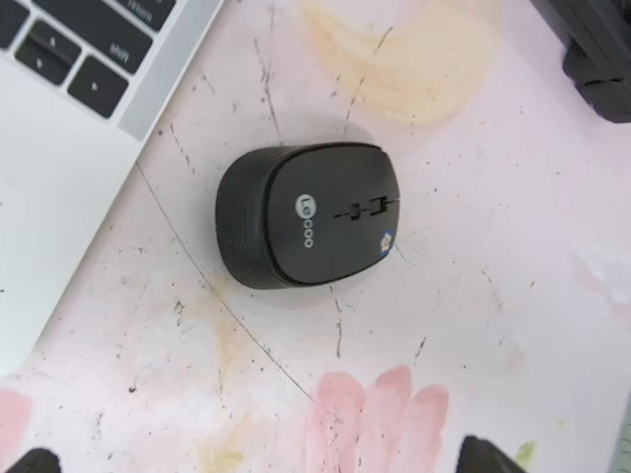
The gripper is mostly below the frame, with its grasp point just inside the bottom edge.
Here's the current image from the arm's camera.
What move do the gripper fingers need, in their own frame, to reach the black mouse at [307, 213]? 2.0 centimetres to the right / 0.9 centimetres up / 10.2 centimetres forward.
